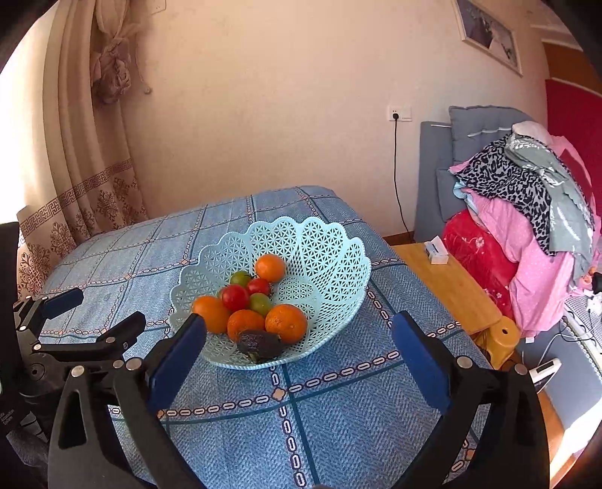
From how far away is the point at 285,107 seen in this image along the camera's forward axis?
1.036 m

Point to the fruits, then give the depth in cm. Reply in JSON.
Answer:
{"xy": [252, 305], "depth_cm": 23.2}

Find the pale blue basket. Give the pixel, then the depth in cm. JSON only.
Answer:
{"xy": [331, 260], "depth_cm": 27.9}

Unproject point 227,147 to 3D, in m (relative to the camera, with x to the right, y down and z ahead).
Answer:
(-0.369, -0.523, 1.082)

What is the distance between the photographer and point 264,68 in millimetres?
905

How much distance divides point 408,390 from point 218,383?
0.175 metres

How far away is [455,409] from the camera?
0.139 ft

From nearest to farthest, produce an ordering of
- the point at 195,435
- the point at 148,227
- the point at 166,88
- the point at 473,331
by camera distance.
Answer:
the point at 195,435 < the point at 148,227 < the point at 473,331 < the point at 166,88

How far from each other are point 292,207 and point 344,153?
0.911 m

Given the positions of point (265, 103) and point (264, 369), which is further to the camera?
point (265, 103)

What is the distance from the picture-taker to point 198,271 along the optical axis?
278 mm

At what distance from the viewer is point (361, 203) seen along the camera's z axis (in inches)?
55.07

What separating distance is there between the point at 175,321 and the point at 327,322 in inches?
6.00

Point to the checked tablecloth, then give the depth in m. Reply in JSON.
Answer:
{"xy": [339, 406], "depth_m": 0.154}

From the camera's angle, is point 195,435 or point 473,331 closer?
point 195,435

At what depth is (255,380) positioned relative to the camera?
0.189 m

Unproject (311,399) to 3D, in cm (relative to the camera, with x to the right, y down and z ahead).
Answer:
(1.1, 12.6, 16.4)

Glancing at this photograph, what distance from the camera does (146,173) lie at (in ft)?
3.397

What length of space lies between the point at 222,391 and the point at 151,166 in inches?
49.63

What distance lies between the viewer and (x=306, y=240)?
0.309 meters
